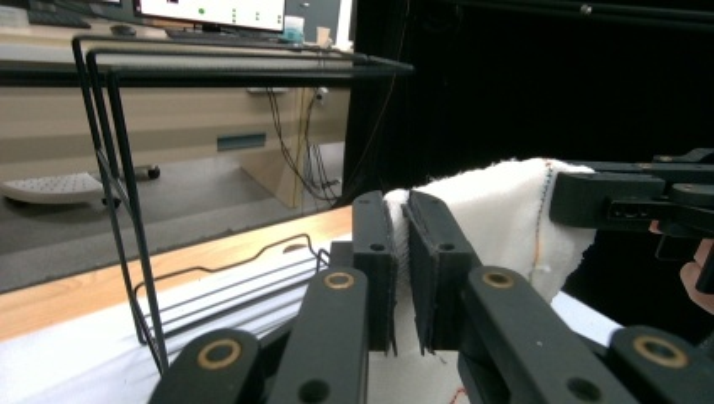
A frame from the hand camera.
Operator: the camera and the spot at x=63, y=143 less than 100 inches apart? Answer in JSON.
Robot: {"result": true}
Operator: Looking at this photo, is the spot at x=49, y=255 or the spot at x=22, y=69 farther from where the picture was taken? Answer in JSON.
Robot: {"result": "spot at x=49, y=255"}
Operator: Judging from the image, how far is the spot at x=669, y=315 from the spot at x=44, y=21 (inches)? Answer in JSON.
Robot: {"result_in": 78.3}
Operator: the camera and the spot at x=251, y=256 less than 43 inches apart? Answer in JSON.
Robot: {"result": true}
